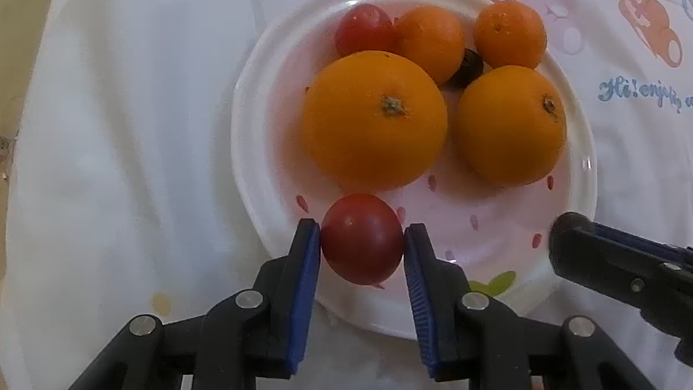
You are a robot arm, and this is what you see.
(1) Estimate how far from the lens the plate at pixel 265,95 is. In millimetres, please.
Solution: 162 mm.
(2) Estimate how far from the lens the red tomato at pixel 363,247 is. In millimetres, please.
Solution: 115 mm.
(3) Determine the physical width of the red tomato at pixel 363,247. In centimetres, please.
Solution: About 3.2 cm across.
